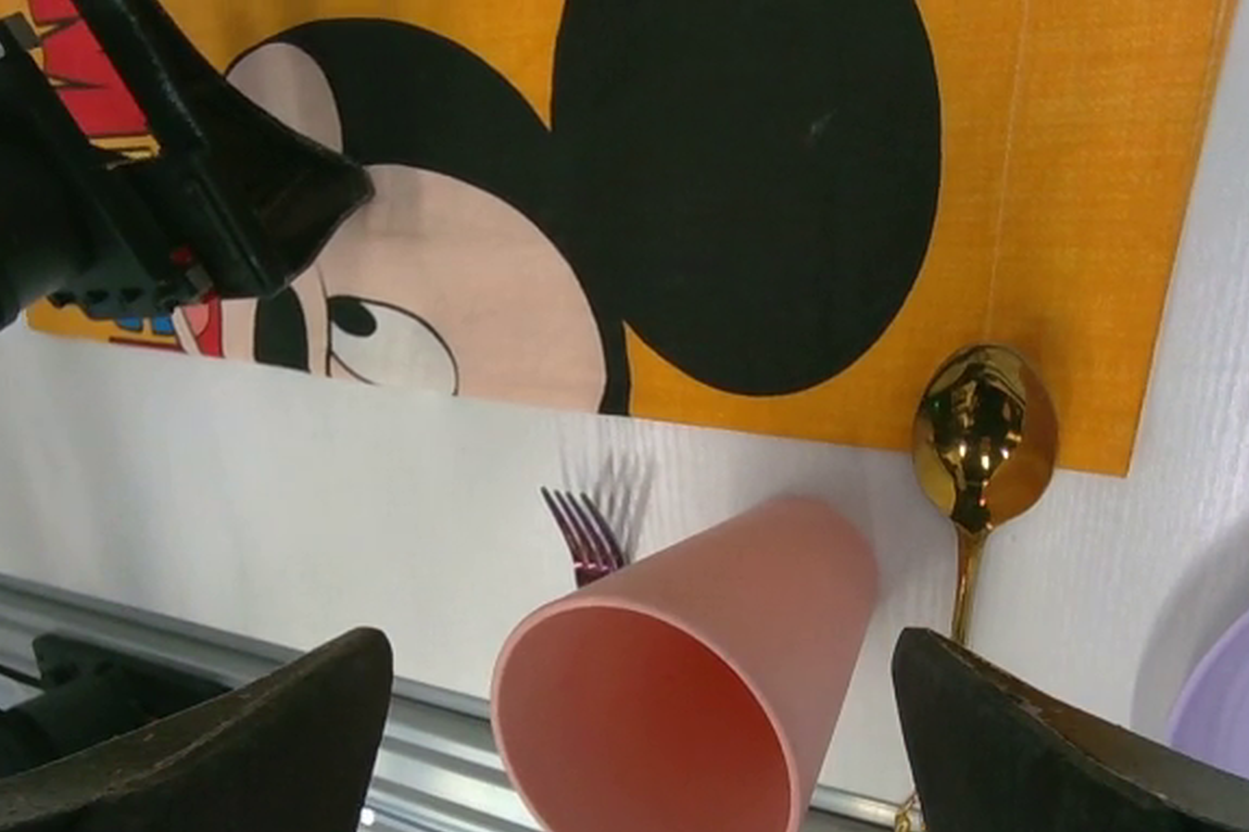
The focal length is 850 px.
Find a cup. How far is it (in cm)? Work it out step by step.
Position in the image: (667, 700)
Edge pixels: (529, 806), (858, 649)
Size in pixels = √((858 - 529)² + (806 - 649)²) = 365 px
Real size ≈ 10.3 cm
Depth = focal length · real size / size in pixels = 850 · 10.3 / 365 = 24.0 cm
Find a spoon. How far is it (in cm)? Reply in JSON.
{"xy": [987, 413], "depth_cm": 23.6}
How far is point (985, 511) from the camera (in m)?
0.246
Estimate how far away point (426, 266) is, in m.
0.347
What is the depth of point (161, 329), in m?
0.439
